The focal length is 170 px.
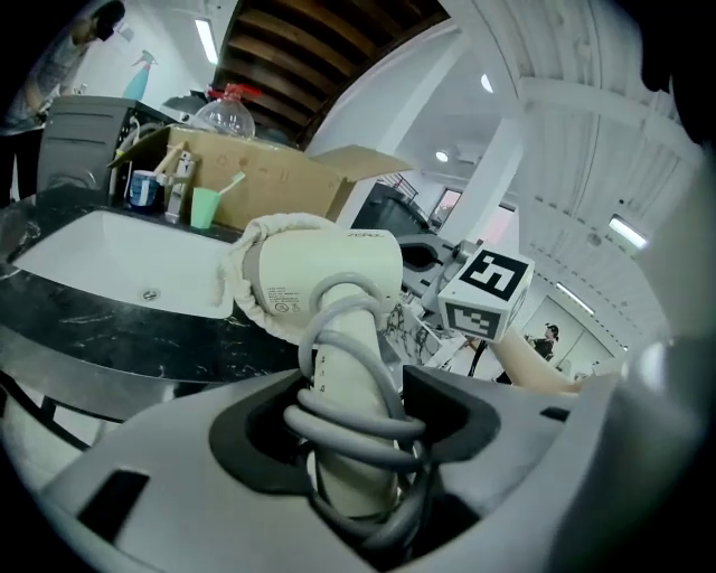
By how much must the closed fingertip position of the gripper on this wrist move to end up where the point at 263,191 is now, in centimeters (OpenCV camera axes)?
(-27.8, -32.6, 30.8)

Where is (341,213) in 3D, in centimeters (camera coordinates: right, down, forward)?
(-7.4, -36.5, 81.0)

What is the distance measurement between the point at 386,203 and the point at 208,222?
90.0cm

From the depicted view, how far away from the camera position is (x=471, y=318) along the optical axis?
0.432ft

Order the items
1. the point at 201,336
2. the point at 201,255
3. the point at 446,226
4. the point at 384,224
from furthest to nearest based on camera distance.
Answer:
the point at 446,226 → the point at 384,224 → the point at 201,255 → the point at 201,336

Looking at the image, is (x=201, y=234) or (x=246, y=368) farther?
(x=201, y=234)

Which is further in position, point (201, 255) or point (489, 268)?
point (201, 255)

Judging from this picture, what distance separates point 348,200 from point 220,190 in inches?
22.33

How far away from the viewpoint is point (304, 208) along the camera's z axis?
50.3cm

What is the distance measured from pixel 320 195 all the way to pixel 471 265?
49.2 centimetres

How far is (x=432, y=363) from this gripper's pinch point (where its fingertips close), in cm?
76.1

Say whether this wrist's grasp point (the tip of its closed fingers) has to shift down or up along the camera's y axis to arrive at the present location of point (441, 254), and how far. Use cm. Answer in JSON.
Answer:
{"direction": "up", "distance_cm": 9.4}

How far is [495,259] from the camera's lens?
0.13 meters

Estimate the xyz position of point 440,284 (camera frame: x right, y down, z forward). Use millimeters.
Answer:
(99, -1, 188)

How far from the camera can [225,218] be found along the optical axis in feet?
1.38

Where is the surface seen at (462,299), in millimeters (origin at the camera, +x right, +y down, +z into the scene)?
(90, 12, 129)

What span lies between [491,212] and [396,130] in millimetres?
986

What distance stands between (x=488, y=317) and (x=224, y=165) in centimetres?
61.5

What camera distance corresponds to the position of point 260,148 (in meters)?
0.34

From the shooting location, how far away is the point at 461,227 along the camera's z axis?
1.13 metres

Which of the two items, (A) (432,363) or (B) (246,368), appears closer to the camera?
(B) (246,368)

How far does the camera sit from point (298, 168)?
0.41 metres

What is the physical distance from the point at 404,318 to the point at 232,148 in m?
0.91

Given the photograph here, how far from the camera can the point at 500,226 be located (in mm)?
4166

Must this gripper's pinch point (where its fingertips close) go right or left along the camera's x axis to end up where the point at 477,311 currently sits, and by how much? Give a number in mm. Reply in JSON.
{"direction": "right", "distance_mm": 93}

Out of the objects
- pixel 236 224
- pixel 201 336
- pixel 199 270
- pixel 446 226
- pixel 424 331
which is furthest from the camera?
pixel 446 226

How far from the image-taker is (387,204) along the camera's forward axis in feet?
3.14
